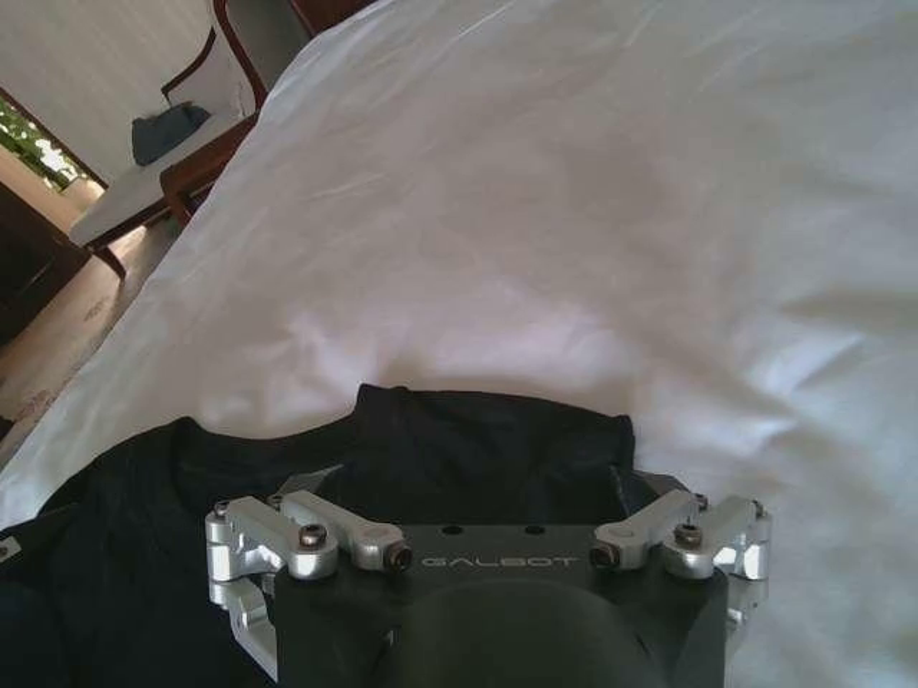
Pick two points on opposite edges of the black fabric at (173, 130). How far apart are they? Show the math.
Physical size ≈ 45.1 cm
Endpoints: (132, 145), (206, 119)
Apparent size = √((206 - 132)² + (145 - 119)²) = 78 px
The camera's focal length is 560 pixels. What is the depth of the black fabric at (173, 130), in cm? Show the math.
Depth = focal length · physical size / apparent size = 560 · 45.1 / 78 = 323.8 cm
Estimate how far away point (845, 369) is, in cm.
20.0
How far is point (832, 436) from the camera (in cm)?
19.1
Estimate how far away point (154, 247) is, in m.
3.499
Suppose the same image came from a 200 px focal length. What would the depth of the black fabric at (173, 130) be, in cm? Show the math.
Depth = focal length · physical size / apparent size = 200 · 45.1 / 78 = 115.6 cm
